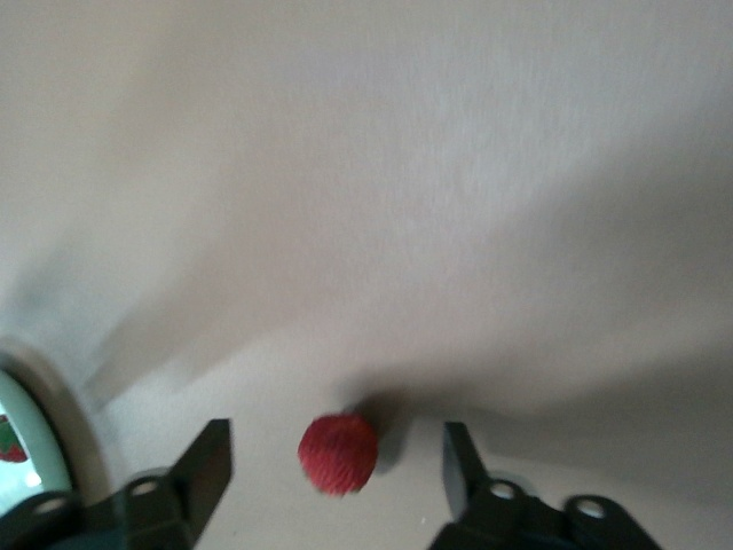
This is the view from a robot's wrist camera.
Prompt: For the fingertips to meet the pale mint-green plate at (34, 469), what sideways, vertical and forward/back shift is required?
a. left: 217 mm; up: 88 mm; forward: 130 mm
b. right: 217 mm; down: 88 mm; forward: 130 mm
c. right: 217 mm; up: 88 mm; forward: 130 mm
d. left: 217 mm; down: 88 mm; forward: 130 mm
Response: d

